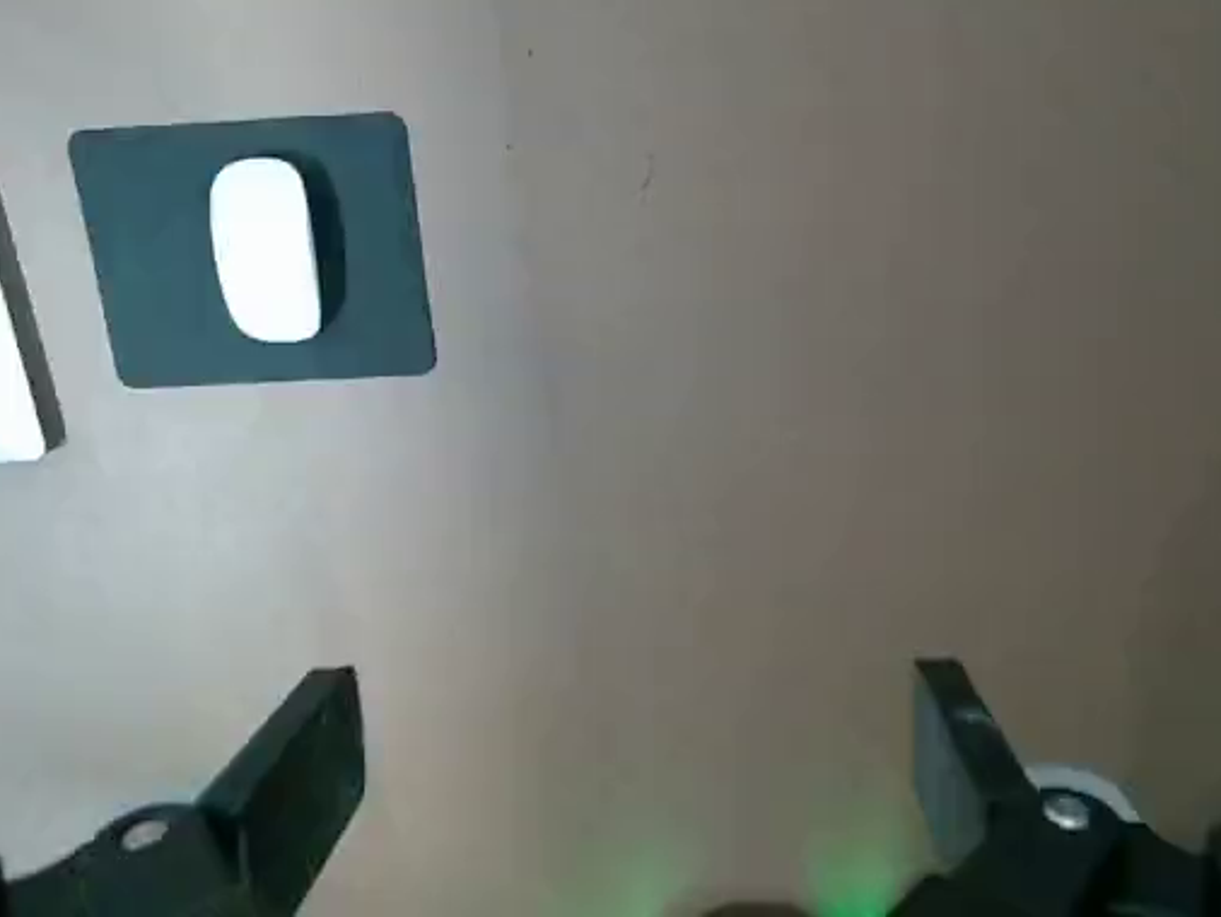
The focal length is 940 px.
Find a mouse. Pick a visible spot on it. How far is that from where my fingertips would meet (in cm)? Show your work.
Where the fingertips would meet: pixel (644, 669), depth ≈ 15.6 cm
Mouse: pixel (264, 247), depth ≈ 56.4 cm
Forward = object depth − fingertip depth = 56.4 − 15.6 = 40.8 cm
Right of the fingertips ≈ -25.3 cm
Down from the fingertips ≈ -11.2 cm
Total distance = √(forward² + right² + down²) = √(40.8² + (-25.3)² + (-11.2)²) = 49.3 cm
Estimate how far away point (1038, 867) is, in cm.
8.6
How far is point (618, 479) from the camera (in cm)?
61.6
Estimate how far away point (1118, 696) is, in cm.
65.2
